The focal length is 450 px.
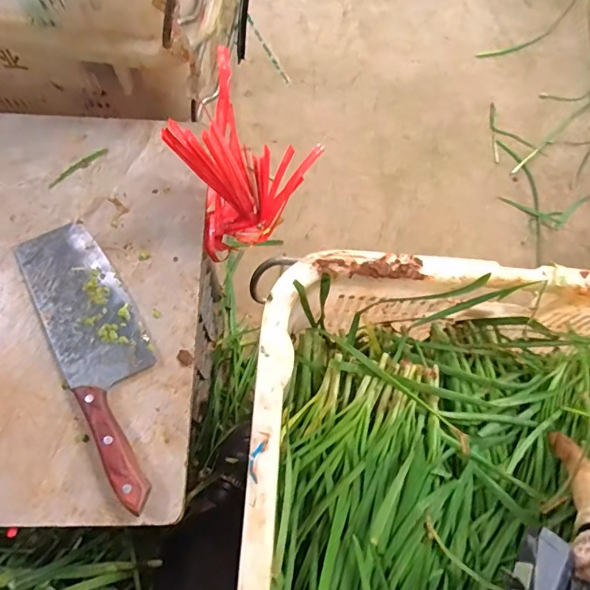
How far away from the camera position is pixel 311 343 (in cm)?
47.7

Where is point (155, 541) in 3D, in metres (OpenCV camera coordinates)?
(-0.172, 0.305, 0.550)

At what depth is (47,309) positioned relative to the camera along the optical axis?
1.397 ft

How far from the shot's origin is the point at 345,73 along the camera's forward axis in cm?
95.0

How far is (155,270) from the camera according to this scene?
1.500 ft

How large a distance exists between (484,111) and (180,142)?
0.792m

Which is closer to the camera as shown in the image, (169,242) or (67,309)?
(67,309)

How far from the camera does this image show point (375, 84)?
94.1 centimetres

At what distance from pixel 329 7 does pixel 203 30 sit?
66.3 cm

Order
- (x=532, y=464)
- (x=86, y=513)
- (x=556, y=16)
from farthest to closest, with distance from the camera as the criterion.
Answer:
(x=556, y=16) > (x=532, y=464) > (x=86, y=513)

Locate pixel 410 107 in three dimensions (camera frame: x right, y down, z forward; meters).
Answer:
(0.242, -0.392, 0.932)

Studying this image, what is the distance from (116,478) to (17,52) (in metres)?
0.496

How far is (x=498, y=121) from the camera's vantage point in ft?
3.056

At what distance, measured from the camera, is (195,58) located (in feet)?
1.610

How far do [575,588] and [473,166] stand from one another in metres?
0.751

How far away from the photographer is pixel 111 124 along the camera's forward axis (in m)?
0.508

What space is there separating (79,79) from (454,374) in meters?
0.566

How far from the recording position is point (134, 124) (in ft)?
1.674

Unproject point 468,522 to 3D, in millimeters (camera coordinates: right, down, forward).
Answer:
(178, 234, 457)

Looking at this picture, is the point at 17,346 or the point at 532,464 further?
the point at 532,464

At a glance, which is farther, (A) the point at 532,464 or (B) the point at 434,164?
(B) the point at 434,164

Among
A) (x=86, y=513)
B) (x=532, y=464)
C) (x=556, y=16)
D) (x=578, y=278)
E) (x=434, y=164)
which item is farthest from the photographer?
(x=556, y=16)

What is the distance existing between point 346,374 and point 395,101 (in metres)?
0.696
